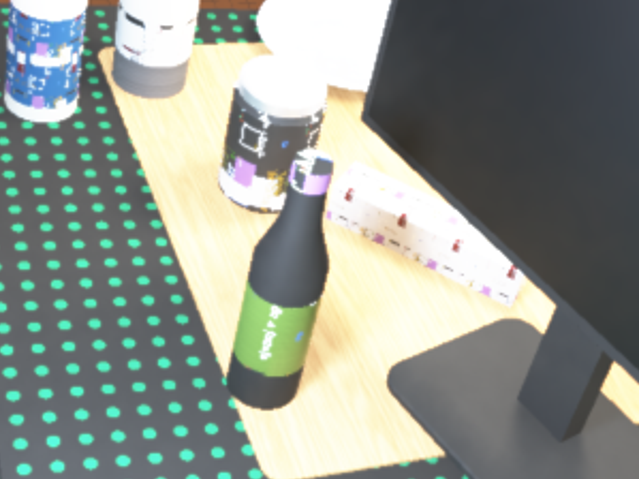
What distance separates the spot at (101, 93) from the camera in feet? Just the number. 4.6
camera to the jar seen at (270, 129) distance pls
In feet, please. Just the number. 4.1
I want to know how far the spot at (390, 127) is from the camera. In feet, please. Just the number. 3.9
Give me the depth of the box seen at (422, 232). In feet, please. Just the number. 4.2
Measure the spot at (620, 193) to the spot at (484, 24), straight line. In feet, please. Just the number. 0.6
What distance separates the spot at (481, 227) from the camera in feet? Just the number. 3.7
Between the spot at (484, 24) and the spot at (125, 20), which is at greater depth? spot at (125, 20)
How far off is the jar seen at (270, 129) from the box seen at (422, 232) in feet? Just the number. 0.6
